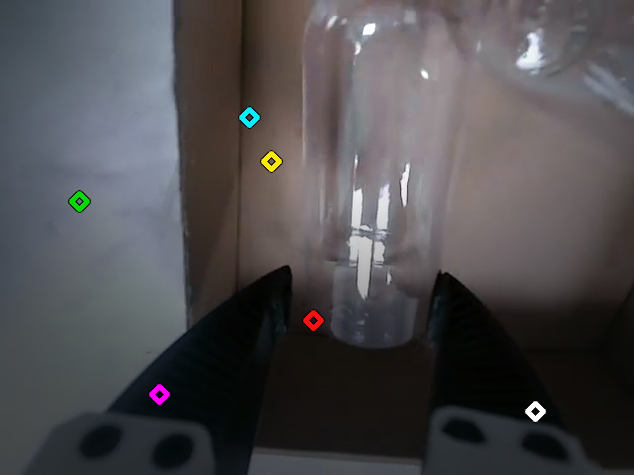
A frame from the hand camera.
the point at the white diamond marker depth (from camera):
8.3 cm
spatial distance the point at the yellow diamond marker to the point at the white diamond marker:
10.8 cm
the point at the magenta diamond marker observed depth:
8.6 cm
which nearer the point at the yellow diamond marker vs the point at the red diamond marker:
the point at the yellow diamond marker
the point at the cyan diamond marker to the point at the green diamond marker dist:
7.0 cm
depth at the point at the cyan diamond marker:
14.7 cm
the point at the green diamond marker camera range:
16.1 cm
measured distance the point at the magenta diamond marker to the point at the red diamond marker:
9.8 cm
